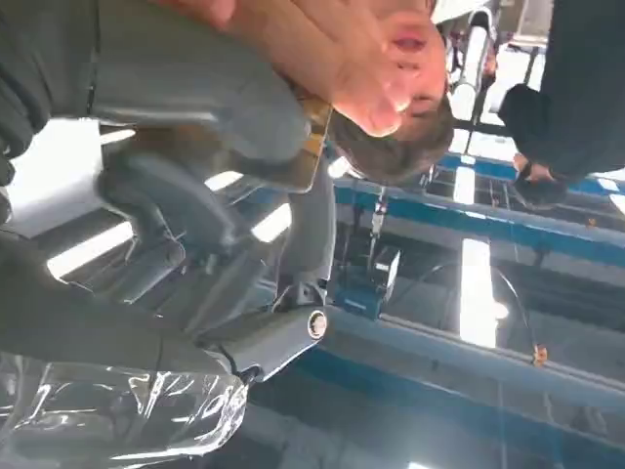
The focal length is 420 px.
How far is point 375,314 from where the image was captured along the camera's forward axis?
184.4 centimetres

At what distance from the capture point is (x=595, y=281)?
2.374 m

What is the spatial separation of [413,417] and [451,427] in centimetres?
15.2

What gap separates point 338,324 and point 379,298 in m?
0.273

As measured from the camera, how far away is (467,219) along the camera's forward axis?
270.2cm

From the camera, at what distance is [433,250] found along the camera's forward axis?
272.5cm

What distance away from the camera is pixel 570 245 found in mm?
2473

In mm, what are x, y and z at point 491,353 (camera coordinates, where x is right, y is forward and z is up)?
(734, 1755, -488)

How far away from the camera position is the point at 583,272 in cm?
244.0

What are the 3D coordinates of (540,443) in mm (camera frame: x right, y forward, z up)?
(859, 1608, -788)

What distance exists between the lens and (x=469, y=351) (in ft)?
5.802

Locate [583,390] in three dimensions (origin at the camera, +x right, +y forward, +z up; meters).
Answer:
(1.049, 1.660, -0.605)

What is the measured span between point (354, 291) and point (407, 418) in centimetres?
57.0

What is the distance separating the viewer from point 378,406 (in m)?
1.811

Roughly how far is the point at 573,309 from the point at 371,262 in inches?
48.10

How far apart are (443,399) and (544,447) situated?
0.389m

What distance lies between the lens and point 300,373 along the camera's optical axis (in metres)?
1.954
